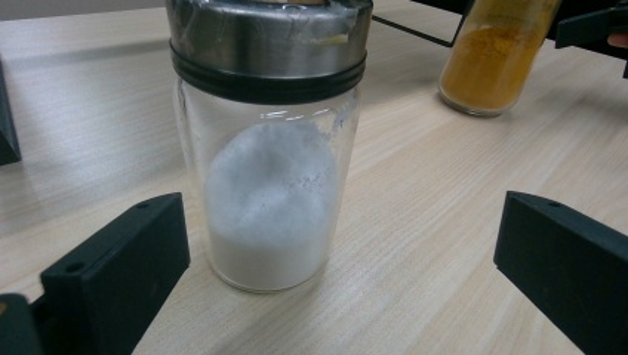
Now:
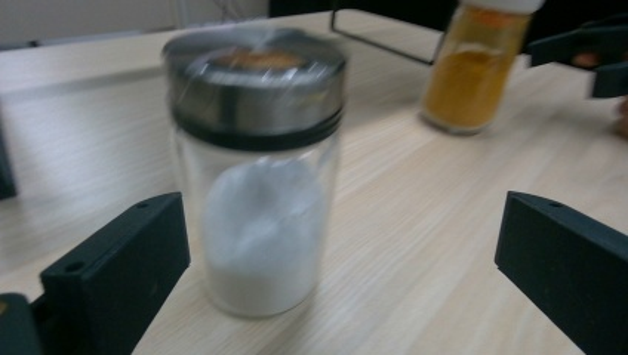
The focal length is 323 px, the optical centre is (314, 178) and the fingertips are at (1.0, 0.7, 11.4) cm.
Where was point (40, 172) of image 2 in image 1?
[44, 138]
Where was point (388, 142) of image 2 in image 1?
[404, 122]
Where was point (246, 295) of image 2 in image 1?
[252, 267]
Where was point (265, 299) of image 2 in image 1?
[272, 273]
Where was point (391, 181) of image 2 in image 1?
[406, 160]
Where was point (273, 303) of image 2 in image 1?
[280, 278]
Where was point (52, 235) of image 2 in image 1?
[53, 201]
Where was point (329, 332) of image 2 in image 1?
[339, 309]
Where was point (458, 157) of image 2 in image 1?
[477, 139]
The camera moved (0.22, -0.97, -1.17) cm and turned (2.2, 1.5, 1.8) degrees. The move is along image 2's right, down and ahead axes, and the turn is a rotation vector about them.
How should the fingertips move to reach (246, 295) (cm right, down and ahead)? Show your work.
Match in image 1: (252, 267)
Lens distortion: small
Without the rotation = (252, 267) rotated by (-2.2, -1.5, -1.8) degrees = (245, 283)
Disparity in y = 283 - 295 = -12 px
Pixels from centre = 283 - 178 = 105 px
Depth = (focal length · move down - pixels from centre · move ahead) / disparity = (323 · (-0.97) - 105 · (-1.17)) / (-12) = (-313.31 - (-122.85)) / (-12) = -190.46 / (-12) = 15.9 cm
Right of the camera = (x - centre x) · depth / focal length = (246 - 314) · 15.9 / 323 = -3.3 cm
Down from the camera = (y - centre y) · depth / focal length = (295 - 178) · 15.9 / 323 = 5.8 cm
Offset = (right, down, depth) - fingertips = (-3.3, 5.8, 15.9) - (1.0, 0.7, 11.4) = (-4.3, 5.1, 4.5) cm
Between the fingers? no
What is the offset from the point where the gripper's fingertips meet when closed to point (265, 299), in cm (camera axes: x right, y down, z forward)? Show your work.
Match in image 1: (272, 273)
Lens distortion: small
Without the rotation = (272, 273) rotated by (-2.2, -1.5, -1.8) degrees = (266, 288)
Disparity in y = 288 - 299 = -11 px
Pixels from centre = 288 - 178 = 110 px
Depth = (focal length · move down - pixels from centre · move ahead) / disparity = (323 · (-0.97) - 110 · (-1.17)) / (-11) = (-313.31 - (-128.7)) / (-11) = -184.61 / (-11) = 16.8 cm
Right of the camera = (x - centre x) · depth / focal length = (265 - 314) · 16.8 / 323 = -2.5 cm
Down from the camera = (y - centre y) · depth / focal length = (299 - 178) · 16.8 / 323 = 6.3 cm
Offset = (right, down, depth) - fingertips = (-2.5, 6.3, 16.8) - (1.0, 0.7, 11.4) = (-3.5, 5.6, 5.4) cm
Between the fingers? no
